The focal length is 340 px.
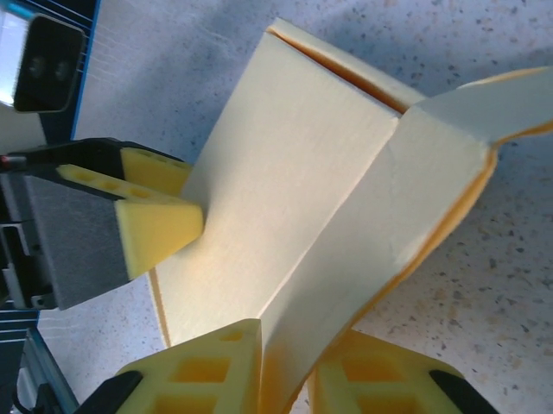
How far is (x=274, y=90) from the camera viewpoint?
137mm

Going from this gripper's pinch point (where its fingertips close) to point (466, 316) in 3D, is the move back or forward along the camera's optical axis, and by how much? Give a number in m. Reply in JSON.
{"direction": "forward", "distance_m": 0.021}

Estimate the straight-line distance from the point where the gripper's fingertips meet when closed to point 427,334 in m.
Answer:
0.061

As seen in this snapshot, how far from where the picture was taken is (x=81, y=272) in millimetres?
137

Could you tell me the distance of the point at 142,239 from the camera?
0.137 m

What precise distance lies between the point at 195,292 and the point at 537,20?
0.543 ft

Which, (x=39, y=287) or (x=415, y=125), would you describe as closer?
(x=415, y=125)

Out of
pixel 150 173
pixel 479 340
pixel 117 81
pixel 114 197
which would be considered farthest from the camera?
pixel 117 81

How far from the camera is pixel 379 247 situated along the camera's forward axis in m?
0.076

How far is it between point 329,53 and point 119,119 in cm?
38.2

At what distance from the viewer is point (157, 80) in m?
0.354

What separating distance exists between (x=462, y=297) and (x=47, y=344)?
0.601 m

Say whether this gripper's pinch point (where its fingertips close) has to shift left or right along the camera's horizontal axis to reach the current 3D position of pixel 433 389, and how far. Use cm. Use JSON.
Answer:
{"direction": "right", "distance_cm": 2.5}

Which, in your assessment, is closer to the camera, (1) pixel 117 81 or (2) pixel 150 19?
(2) pixel 150 19

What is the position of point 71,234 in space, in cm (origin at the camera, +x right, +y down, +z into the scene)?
(-8.2, 0.9, 13.3)

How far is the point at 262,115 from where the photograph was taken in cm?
14.1

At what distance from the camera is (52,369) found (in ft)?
1.561

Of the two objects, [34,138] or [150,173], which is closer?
[34,138]

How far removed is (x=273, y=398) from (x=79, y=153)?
0.557ft

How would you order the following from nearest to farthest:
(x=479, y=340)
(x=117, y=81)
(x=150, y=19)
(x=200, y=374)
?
(x=200, y=374), (x=479, y=340), (x=150, y=19), (x=117, y=81)

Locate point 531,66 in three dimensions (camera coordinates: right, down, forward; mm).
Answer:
(84, -48, 111)

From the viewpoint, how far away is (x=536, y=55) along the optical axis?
0.363 feet

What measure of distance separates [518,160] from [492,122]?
0.177 ft

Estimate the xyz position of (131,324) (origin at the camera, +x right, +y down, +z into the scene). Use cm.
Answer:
(-13.2, 10.4, 30.5)

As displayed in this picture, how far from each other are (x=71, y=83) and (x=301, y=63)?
0.396 feet

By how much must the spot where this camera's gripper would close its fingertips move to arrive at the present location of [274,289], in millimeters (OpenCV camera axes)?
(-3, -8, 21)

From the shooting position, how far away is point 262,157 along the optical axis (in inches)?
5.30
